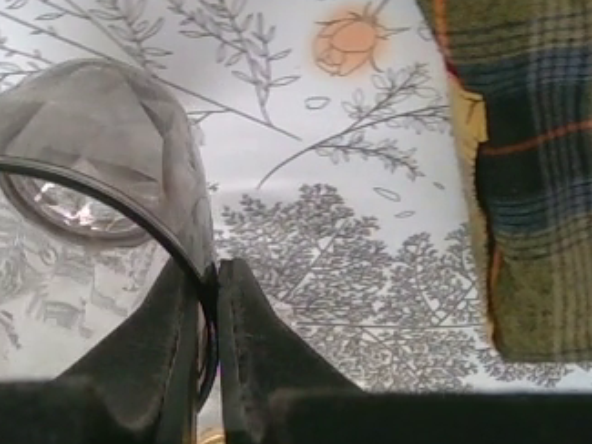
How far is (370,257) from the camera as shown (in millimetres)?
248

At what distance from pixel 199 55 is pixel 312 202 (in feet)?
0.201

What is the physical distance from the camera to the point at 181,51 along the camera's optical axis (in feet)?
0.693

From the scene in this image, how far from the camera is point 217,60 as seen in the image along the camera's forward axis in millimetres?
213

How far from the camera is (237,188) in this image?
0.772 ft

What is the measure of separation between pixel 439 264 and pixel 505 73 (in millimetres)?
84

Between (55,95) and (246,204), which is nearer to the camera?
(55,95)

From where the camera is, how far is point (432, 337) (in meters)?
0.265

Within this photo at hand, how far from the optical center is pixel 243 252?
0.248 meters

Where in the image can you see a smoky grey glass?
(26,237)

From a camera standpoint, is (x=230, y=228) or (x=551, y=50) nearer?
(x=551, y=50)

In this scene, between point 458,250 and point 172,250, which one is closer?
point 172,250

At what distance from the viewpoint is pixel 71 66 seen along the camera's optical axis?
0.208 metres

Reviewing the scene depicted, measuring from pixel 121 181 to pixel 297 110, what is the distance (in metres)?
0.102

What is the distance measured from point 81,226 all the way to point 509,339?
130 millimetres

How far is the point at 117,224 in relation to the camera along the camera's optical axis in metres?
0.193

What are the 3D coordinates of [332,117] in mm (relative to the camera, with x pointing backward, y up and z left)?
(-221, 32, -11)

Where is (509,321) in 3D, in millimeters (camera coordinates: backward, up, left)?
(-220, -29, -62)
